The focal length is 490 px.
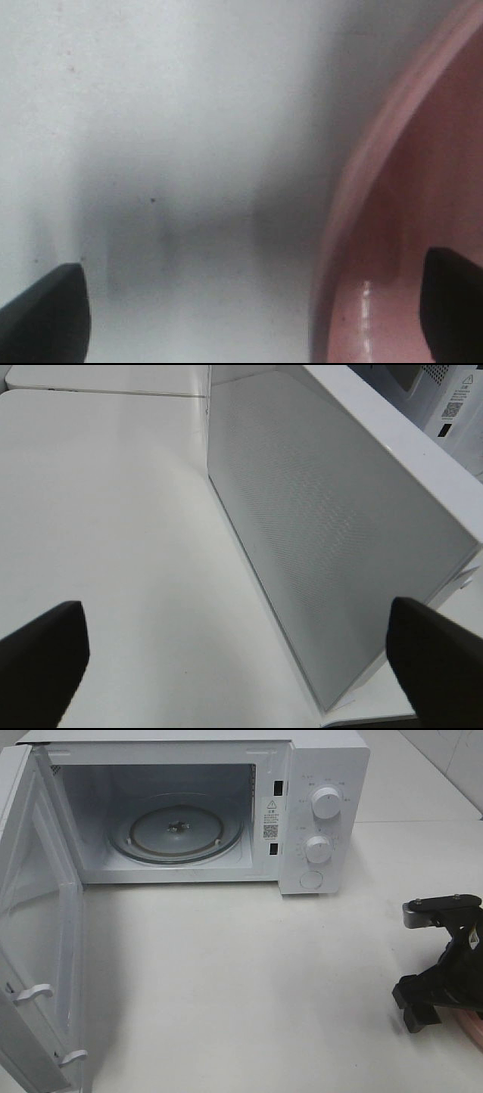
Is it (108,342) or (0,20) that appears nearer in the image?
(0,20)

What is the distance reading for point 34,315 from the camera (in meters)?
0.086

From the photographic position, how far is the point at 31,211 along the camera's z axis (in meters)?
0.120

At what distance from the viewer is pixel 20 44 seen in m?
0.109

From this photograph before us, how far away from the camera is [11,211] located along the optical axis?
120 millimetres

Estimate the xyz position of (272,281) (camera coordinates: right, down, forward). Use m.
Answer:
(0.008, 0.026, 0.128)

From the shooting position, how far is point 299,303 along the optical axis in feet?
0.425

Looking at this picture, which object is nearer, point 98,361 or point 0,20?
point 0,20

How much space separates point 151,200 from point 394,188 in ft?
0.194

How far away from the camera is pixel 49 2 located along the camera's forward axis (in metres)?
0.107

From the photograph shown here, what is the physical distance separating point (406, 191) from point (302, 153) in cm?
2.7

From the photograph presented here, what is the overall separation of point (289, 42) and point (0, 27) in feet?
0.209

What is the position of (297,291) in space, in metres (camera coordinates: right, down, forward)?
(0.015, 0.028, 0.128)

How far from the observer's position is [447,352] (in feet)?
0.315

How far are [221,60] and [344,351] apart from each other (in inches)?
3.14

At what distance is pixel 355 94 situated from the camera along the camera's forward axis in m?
0.115

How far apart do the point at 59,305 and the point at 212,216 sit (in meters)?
0.042

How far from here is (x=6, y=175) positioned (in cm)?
11.7

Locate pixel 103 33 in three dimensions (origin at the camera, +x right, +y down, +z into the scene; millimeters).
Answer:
(-31, -33, 109)
